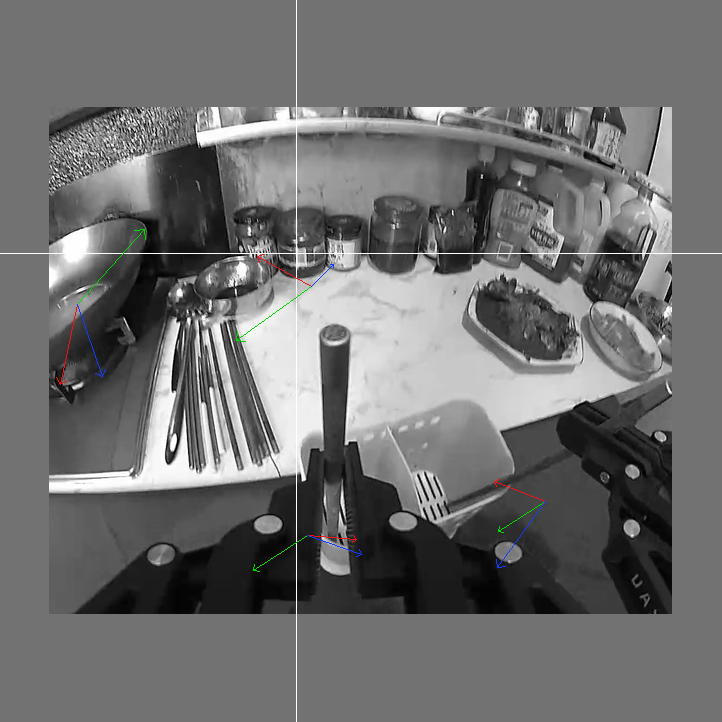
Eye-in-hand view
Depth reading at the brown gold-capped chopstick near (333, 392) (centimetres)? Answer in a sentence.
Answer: The depth is 8.8 centimetres.
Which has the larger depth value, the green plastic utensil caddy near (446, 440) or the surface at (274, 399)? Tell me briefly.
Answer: The surface at (274, 399).
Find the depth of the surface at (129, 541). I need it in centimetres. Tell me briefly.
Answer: Approximately 25.8 centimetres.
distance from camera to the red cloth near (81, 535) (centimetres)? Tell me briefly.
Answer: 24.6 centimetres, roughly.
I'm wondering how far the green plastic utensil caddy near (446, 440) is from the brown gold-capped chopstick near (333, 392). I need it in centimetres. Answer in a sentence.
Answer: The distance is about 22.2 centimetres.
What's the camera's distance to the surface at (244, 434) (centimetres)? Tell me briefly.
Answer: Depth: 37.0 centimetres.
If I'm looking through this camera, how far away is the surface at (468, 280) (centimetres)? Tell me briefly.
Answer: Roughly 62.7 centimetres from the viewpoint.
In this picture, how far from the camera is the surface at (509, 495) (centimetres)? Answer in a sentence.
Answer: I'd say 33.4 centimetres.
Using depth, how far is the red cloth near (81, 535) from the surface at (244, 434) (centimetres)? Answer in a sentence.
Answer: The distance is about 24.3 centimetres.
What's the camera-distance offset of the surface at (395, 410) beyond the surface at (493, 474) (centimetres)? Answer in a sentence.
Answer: The surface at (395, 410) sits 18.0 centimetres further back.
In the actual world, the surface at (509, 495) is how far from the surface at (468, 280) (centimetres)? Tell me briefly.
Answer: 42.4 centimetres
